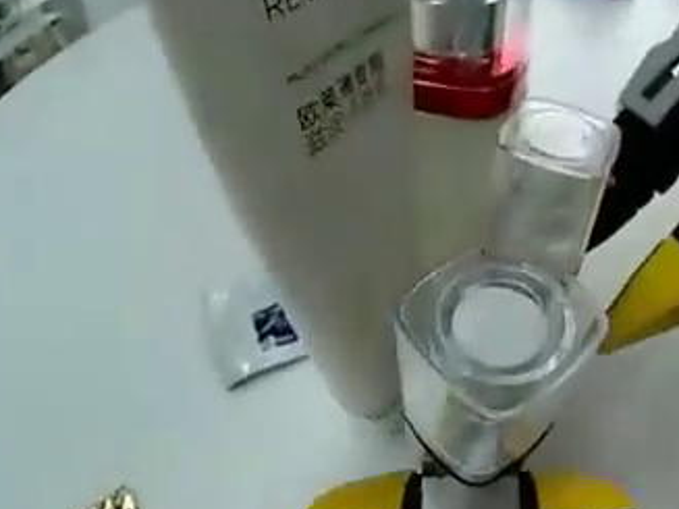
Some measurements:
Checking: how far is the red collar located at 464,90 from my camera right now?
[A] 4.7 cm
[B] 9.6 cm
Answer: [B] 9.6 cm
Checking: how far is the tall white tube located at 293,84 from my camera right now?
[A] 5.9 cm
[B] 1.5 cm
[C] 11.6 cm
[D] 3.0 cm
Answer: [A] 5.9 cm
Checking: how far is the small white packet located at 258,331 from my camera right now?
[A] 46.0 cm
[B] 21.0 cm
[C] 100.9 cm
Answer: [B] 21.0 cm
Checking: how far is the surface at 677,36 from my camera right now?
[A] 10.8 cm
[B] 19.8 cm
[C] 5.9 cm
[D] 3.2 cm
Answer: [A] 10.8 cm
